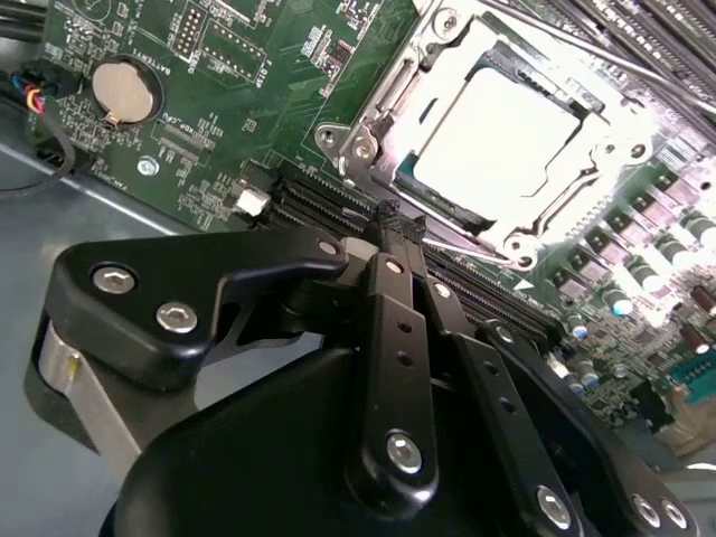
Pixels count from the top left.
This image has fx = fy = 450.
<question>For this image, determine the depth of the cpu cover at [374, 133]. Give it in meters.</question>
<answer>0.151 meters</answer>
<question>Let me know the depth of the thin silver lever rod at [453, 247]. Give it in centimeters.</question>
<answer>17.9 centimeters</answer>
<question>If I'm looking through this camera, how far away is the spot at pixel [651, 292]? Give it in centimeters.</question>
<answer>18.6 centimeters</answer>
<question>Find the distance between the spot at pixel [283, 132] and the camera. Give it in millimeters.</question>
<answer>158 millimeters</answer>
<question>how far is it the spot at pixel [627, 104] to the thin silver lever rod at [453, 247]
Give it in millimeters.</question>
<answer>76 millimeters</answer>
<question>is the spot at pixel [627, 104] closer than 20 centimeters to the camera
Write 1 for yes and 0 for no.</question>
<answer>1</answer>
